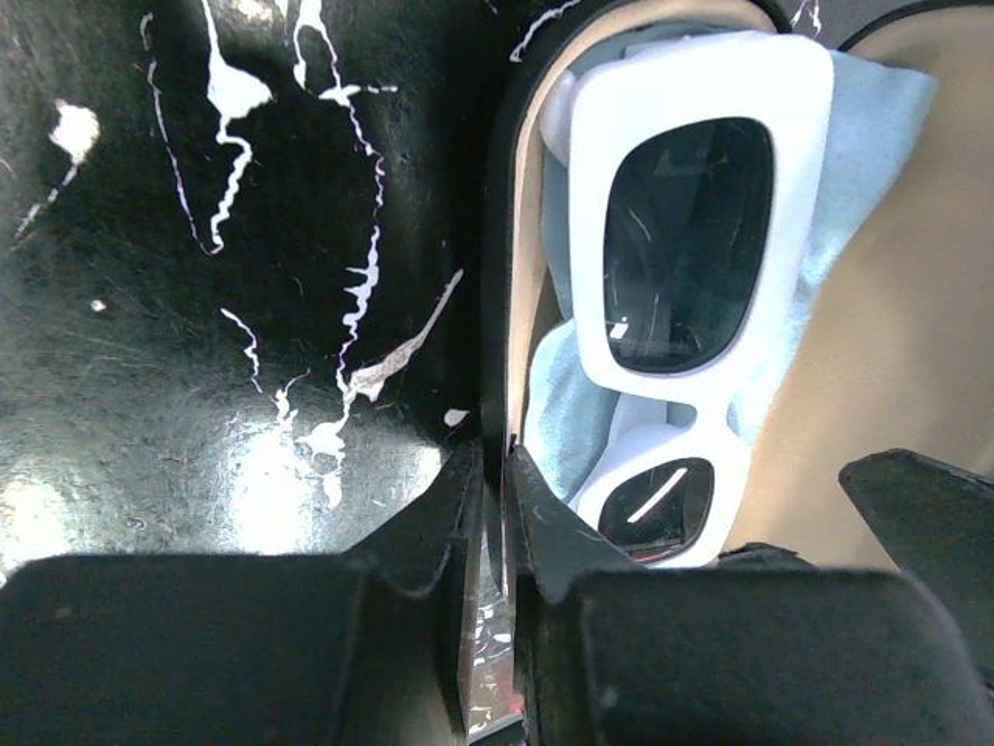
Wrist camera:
fingertips to the light blue cloth @ [881, 101] (cm) = 10.5
